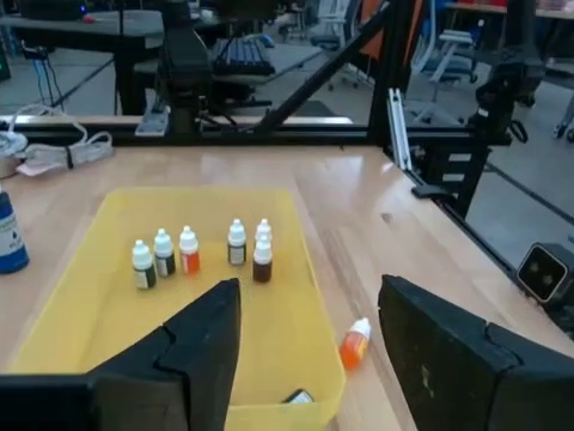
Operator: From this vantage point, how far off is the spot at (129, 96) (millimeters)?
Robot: Maybe 1037 mm.
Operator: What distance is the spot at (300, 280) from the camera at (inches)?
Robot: About 13.5 in.
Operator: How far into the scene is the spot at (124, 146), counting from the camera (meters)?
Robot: 0.655 m, roughly.
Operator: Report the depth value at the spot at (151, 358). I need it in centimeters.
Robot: Close to 6.1 cm.
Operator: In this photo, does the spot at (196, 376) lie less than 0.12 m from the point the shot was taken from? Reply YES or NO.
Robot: YES.
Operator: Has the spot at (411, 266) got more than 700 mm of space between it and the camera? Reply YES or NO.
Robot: NO.
